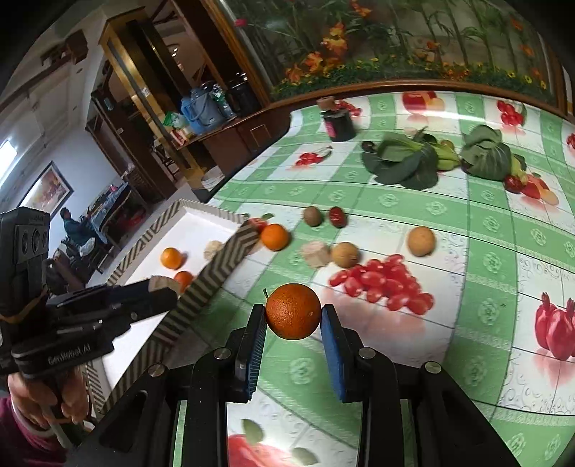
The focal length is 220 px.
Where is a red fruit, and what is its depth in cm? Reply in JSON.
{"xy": [337, 216], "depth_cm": 23.4}
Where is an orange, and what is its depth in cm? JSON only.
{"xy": [294, 310], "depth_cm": 10.8}
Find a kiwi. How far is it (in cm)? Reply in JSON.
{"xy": [311, 215], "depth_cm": 24.7}
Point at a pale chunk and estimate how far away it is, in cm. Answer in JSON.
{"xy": [316, 253], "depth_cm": 20.2}
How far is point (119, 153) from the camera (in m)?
3.201
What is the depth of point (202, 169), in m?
1.946
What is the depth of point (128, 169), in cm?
310.1
